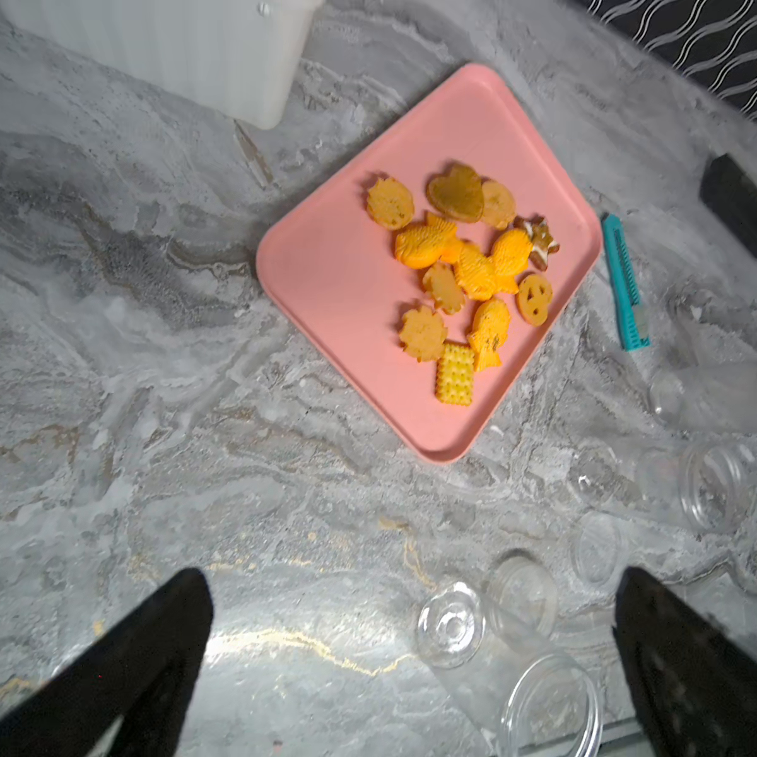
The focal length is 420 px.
Operator: Left or right: which way must the jaws travel to line up with the pink tray at column 334, row 279?
Robot: left
Operator: What's the range from the camera to the teal cutter at column 633, row 319 in centimetres? Number only.
Robot: 45.0
Operator: How much left-right adjustment before the fingers are lined up with the teal cutter at column 633, row 319 in centimetres? Number only. Count right as positive.
Robot: 23.2
Operator: How far must the jaws travel forward to reach the level of the pink tray at column 334, row 279 in centimetres? Number only.
Robot: 25.4
